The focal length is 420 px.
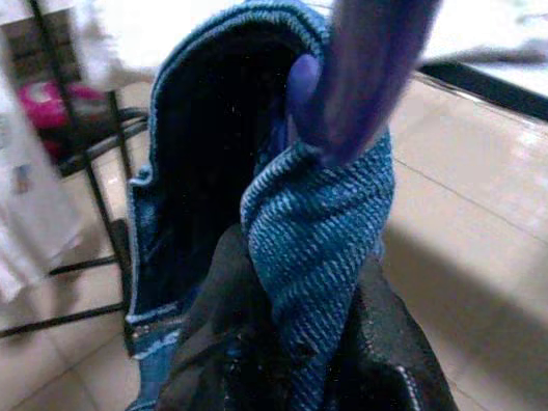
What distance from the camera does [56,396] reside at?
86.2 centimetres

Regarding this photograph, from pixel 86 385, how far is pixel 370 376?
39.09 inches

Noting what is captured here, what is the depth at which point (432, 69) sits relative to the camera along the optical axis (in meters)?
0.32

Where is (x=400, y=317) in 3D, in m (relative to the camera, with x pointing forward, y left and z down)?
(0.062, -0.018, 0.016)

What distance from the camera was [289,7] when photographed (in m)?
0.07

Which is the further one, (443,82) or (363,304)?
(443,82)

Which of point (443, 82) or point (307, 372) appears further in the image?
point (443, 82)

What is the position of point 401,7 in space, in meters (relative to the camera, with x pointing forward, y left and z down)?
(0.055, -0.016, -0.026)

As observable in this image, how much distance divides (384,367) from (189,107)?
6.9cm

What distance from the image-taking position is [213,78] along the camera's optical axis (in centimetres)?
8.9

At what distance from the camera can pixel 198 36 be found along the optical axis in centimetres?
7.7

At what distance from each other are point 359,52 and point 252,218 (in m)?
0.03

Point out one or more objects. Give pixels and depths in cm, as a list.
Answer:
- dark metal rack [93,186]: 54.4 cm

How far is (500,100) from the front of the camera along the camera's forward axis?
0.30m

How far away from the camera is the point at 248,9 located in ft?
0.22

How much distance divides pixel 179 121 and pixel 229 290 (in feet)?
0.16

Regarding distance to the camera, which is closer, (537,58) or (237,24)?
(237,24)

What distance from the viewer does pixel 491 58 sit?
0.32 meters
